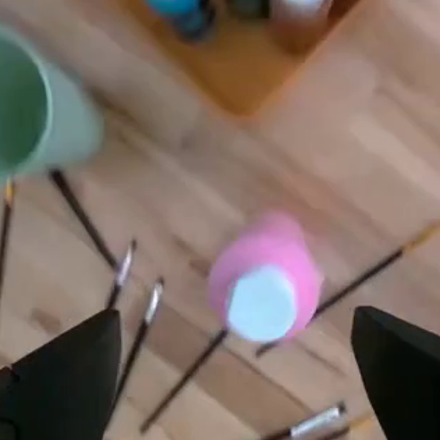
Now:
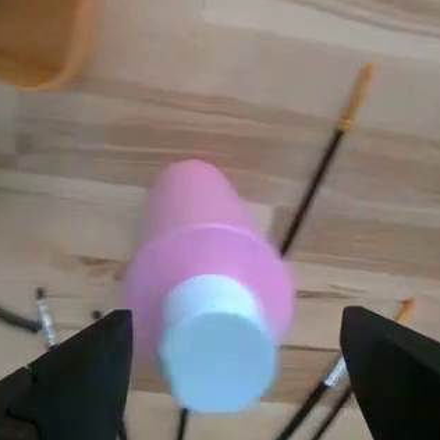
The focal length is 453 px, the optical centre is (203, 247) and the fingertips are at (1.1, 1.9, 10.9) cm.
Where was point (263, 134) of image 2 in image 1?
[343, 223]
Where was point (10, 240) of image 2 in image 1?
[137, 198]
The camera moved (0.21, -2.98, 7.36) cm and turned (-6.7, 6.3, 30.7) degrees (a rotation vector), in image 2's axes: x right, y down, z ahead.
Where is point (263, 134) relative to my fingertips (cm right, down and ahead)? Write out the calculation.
Match in image 1: (343, 223)
Lens distortion: small
With the camera's turn undone = (343, 223) rotated by (6.7, -6.3, -30.7) degrees = (249, 118)
Parallax in y = 118 - 134 = -16 px
Pixels from centre = 118 - 247 = -129 px
Depth = (focal length * move down - pixels from centre * move ahead) / parallax = (453 * (-2.98) - (-129) * 7.36) / (-16) = (-1349.94 - (-949.44)) / (-16) = -400.5 / (-16) = 25.0 cm
Right of the camera = (x - centre x) * depth / focal length = (263 - 203) * 25.0 / 453 = 3.3 cm
Down from the camera = (y - centre y) * depth / focal length = (134 - 247) * 25.0 / 453 = -6.2 cm
Offset = (right, down, depth) - fingertips = (3.3, -6.2, 25.0) - (1.1, 1.9, 10.9) = (2.2, -8.1, 14.1) cm
If I closed now, would that point be between the fingertips? no
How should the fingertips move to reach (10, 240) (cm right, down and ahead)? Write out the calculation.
Match in image 1: (137, 198)
Lens distortion: small
With the camera's turn undone = (137, 198) rotated by (6.7, -6.3, -30.7) degrees = (55, 200)
Parallax in x = 55 - 10 = 45 px
Pixels from centre = 55 - 203 = -148 px
Depth = (focal length * move right - pixels from centre * move ahead) / parallax = (453 * 0.21 - (-148) * 7.36) / 45 = (95.13 - (-1089.28)) / 45 = 1184.41 / 45 = 26.3 cm
Right of the camera = (x - centre x) * depth / focal length = (10 - 203) * 26.3 / 453 = -11.2 cm
Down from the camera = (y - centre y) * depth / focal length = (240 - 247) * 26.3 / 453 = -0.4 cm
Offset = (right, down, depth) - fingertips = (-11.2, -0.4, 26.3) - (1.1, 1.9, 10.9) = (-12.3, -2.3, 15.4) cm
If I closed now, would that point be between the fingertips? no
